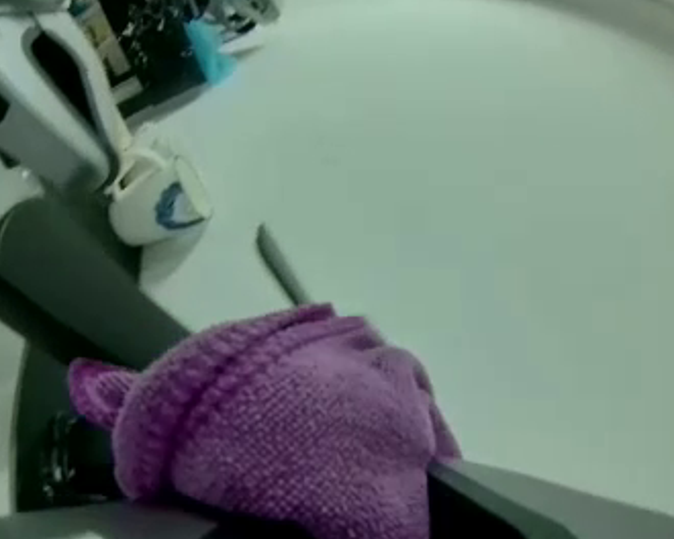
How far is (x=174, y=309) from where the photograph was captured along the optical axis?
283mm

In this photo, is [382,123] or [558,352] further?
[382,123]

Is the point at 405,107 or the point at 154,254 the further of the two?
the point at 405,107

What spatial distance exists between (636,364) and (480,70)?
59.9cm

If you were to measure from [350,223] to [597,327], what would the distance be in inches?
9.05

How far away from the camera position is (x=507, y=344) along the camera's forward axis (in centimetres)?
18.4

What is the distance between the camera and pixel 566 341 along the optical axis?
172mm

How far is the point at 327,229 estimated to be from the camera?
0.972 feet

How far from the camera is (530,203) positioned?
26.3 centimetres

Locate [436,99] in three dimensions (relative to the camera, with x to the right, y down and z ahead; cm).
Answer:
(14.8, -27.7, 44.7)

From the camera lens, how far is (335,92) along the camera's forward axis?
0.53m

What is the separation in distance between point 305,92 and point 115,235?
421 mm

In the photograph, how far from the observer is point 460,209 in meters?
0.28

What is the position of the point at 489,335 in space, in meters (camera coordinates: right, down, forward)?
(0.104, 0.045, 0.192)

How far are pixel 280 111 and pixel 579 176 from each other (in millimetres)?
470

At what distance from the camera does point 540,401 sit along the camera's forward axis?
0.15m

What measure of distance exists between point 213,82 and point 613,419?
3.230 feet

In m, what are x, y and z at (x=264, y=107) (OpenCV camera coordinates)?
(-0.141, -0.300, 0.553)

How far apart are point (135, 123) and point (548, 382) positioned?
0.97 meters

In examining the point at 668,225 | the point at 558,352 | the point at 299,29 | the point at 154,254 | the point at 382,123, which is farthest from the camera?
the point at 299,29

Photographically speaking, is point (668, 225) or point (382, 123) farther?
point (382, 123)

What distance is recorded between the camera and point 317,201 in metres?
0.33

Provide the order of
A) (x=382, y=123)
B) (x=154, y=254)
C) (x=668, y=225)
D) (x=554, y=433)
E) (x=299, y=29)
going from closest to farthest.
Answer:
(x=554, y=433) < (x=668, y=225) < (x=154, y=254) < (x=382, y=123) < (x=299, y=29)
